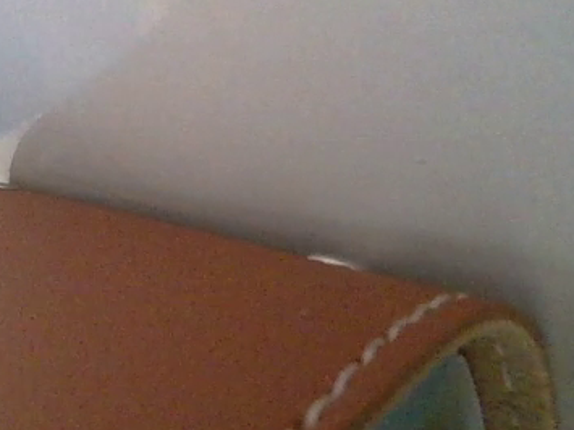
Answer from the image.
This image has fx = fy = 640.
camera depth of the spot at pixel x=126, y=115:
8 centimetres
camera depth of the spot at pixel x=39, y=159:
10 centimetres
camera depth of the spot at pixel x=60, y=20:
7 centimetres
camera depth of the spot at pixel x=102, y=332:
6 centimetres
